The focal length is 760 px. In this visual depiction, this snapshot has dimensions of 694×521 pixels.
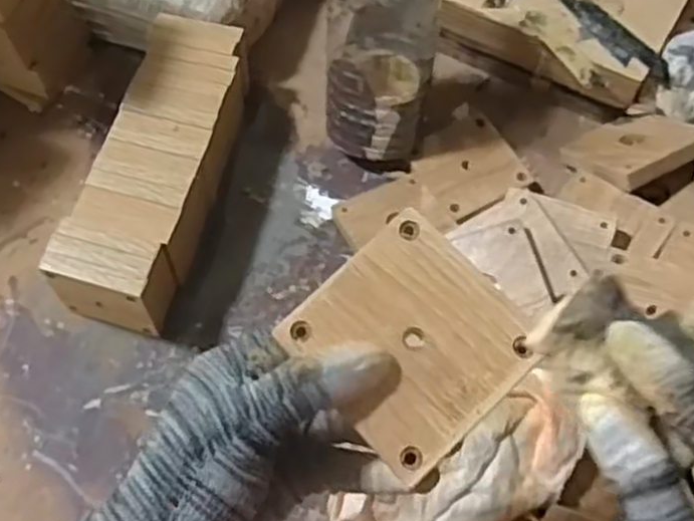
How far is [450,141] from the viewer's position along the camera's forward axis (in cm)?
67.7

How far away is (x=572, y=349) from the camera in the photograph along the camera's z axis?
308 millimetres

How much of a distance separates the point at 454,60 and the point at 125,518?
558mm

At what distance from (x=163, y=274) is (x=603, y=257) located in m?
0.322

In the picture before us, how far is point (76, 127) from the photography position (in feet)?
2.243

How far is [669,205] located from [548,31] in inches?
6.79

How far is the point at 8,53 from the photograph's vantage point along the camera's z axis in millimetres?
600

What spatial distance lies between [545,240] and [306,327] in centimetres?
30.4

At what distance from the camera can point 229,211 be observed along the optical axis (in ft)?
2.143

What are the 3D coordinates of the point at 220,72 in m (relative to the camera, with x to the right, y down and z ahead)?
(-0.109, -0.160, 0.617)

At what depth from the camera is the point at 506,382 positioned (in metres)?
0.321

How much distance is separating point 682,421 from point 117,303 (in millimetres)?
396

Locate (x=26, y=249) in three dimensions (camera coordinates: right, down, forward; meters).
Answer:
(-0.276, -0.011, 0.621)

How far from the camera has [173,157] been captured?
1.907 feet

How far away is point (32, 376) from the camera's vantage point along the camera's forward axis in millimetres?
579

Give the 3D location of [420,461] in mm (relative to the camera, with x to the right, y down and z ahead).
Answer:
(26, 77, 314)

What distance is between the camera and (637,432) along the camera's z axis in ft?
0.955

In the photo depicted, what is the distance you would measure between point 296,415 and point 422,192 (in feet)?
1.240
